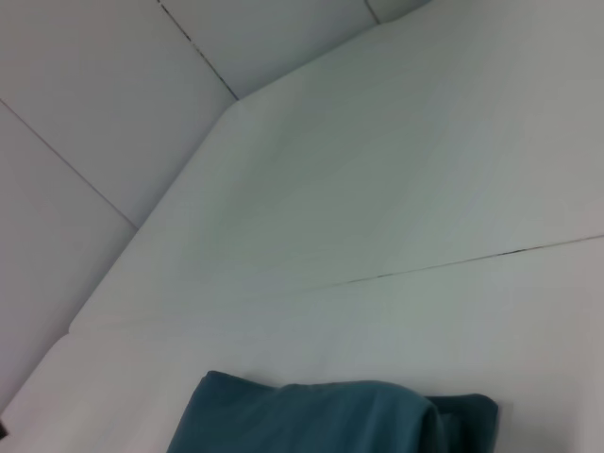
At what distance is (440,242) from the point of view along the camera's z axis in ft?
1.485

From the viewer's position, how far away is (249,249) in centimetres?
65.7

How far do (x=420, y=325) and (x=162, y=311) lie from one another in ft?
1.267

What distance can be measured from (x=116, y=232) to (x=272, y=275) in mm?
489

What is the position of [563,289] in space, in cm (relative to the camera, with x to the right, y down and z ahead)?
(15.5, 3.7, 34.8)

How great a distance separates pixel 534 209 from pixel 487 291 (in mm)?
75

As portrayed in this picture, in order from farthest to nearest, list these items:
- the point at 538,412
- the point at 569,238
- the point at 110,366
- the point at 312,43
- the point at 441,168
the point at 312,43
the point at 110,366
the point at 441,168
the point at 569,238
the point at 538,412

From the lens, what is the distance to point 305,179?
69.7cm

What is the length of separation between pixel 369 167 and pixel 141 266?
0.411 m

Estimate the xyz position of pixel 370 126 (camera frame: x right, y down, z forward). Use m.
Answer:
(0.076, -0.122, 0.689)

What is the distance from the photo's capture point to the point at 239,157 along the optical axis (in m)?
0.923

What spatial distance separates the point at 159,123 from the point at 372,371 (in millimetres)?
802

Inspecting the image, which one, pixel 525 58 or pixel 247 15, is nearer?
pixel 525 58

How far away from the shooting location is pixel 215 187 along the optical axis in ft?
2.924

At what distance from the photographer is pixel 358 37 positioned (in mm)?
972

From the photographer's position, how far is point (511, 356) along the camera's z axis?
1.106 feet

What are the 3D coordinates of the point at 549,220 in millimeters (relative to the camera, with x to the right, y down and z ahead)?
(166, -5, 396)

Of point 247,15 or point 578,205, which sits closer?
point 578,205

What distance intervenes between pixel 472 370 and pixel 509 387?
2.7 centimetres

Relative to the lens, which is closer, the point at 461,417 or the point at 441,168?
the point at 461,417

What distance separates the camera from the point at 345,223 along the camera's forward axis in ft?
1.849

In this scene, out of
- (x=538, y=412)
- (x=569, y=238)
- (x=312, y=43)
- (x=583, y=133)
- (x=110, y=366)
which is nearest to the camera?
(x=538, y=412)

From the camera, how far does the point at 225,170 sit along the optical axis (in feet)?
3.009
